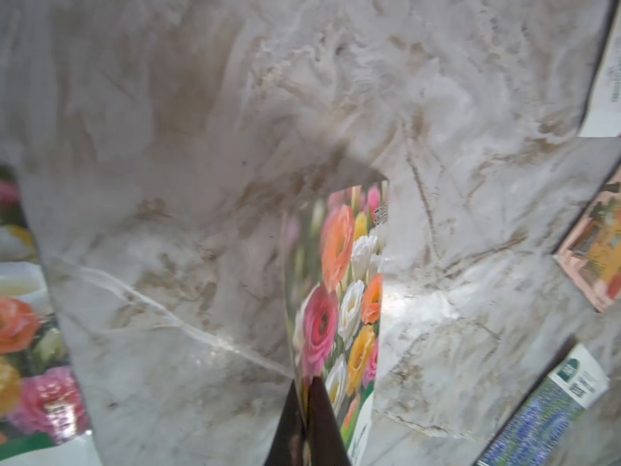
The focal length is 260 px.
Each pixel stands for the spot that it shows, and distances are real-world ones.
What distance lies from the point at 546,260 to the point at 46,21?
13.07 inches

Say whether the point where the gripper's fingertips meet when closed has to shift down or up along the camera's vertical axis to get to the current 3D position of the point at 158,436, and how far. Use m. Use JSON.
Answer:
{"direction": "down", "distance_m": 0.056}

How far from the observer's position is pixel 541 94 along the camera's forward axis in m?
0.178

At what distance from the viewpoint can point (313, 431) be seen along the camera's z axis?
6.8 cm

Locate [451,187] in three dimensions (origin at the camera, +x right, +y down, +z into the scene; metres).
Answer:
(0.092, -0.028, 0.172)

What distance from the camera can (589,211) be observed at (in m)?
0.216

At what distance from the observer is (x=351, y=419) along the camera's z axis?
5.81 inches

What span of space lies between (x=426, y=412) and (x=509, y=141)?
206mm

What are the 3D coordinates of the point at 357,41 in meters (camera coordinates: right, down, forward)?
(0.024, -0.090, 0.135)

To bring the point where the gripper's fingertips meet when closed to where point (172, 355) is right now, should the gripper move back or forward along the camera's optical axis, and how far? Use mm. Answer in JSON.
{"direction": "forward", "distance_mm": 46}

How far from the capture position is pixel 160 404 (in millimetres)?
143

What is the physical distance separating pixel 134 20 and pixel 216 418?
191mm

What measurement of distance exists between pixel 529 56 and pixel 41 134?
26.2 centimetres

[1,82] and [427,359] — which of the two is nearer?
[1,82]

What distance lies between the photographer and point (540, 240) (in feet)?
0.689

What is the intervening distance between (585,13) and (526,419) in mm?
334

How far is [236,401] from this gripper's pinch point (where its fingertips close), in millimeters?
89

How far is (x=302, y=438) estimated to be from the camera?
2.60 inches

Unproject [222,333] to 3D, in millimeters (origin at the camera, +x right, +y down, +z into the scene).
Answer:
(-49, 53, 145)

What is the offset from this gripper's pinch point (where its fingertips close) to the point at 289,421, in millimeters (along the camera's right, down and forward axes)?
(-6, -6, -23)

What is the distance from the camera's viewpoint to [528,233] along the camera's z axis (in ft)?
0.670

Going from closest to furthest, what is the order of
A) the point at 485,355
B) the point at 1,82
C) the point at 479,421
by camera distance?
the point at 1,82 → the point at 485,355 → the point at 479,421

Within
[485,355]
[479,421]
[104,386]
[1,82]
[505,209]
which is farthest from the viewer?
[479,421]

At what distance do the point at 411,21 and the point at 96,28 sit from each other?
0.474 ft

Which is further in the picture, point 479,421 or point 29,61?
point 479,421

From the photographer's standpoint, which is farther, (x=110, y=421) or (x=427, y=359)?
(x=427, y=359)

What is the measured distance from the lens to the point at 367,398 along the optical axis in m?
0.175
